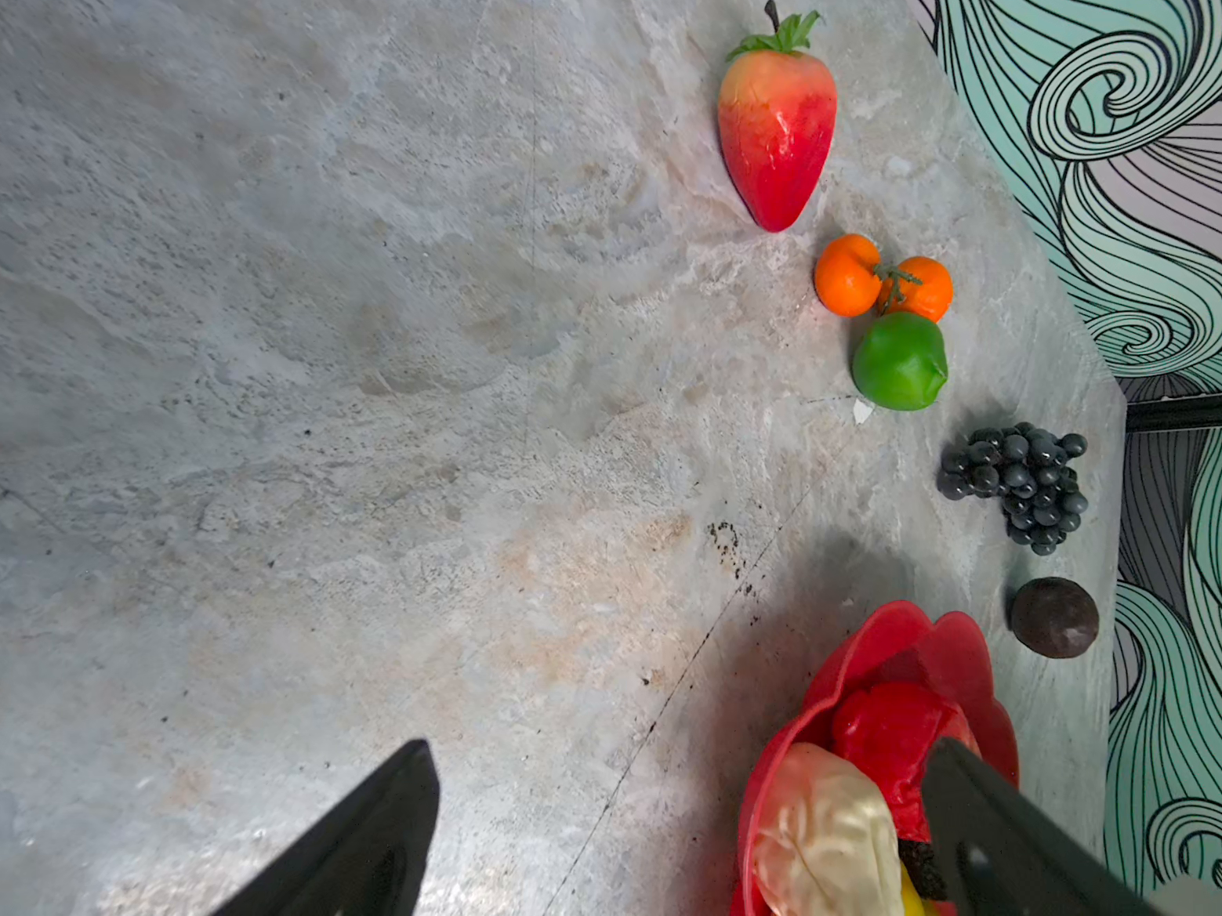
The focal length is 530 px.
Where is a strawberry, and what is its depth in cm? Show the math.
Location: (777, 98)
Endpoints: (718, 102), (833, 131)
Size in pixels = sqrt((833 - 718)^2 + (131 - 102)^2) = 119 px
Real size ≈ 5.7 cm
Depth = focal length * real size / size in pixels = 530 * 5.7 / 119 = 25.4 cm
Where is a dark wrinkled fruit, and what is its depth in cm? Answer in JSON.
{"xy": [1054, 613], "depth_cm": 42.0}
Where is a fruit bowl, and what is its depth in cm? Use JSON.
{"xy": [903, 646], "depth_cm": 29.3}
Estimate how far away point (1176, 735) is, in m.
0.622
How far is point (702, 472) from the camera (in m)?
0.255
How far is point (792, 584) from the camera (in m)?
0.290
